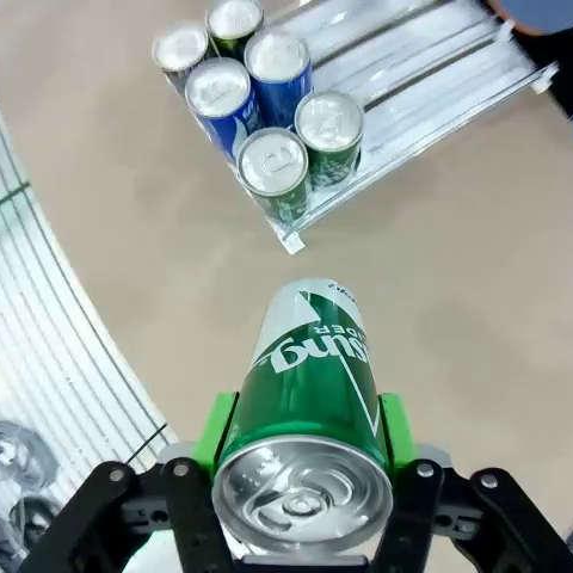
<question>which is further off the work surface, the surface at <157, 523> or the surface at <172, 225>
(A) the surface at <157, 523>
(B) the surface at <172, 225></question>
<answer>(A) the surface at <157, 523></answer>
